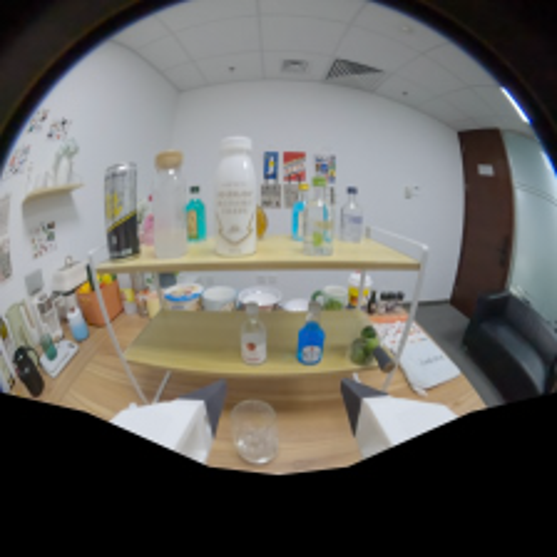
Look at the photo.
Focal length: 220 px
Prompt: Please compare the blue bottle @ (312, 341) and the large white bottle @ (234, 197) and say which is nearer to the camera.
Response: the large white bottle

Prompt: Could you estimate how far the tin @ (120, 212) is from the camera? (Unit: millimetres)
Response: 229 mm

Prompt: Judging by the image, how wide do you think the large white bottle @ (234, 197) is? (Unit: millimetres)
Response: 44 mm

